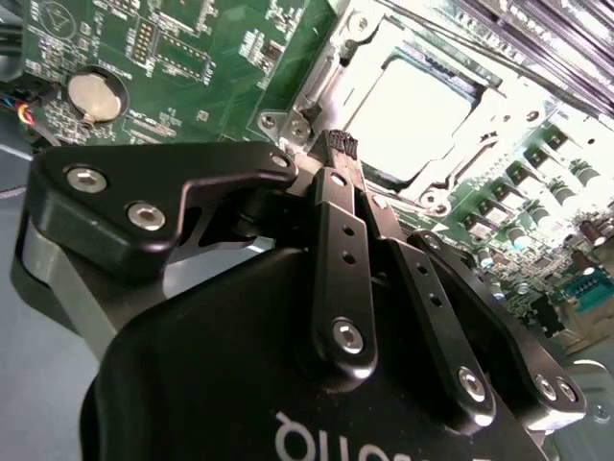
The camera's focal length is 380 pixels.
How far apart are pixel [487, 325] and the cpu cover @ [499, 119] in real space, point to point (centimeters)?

I'd say 8.9 centimeters.

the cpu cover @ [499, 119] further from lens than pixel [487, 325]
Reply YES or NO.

YES.

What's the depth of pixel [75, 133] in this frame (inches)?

6.6 inches from the camera.

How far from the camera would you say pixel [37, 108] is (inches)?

That's 6.3 inches.

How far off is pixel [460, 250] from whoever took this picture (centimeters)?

About 20.5 centimeters from the camera.

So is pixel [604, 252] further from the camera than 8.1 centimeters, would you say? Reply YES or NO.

YES.

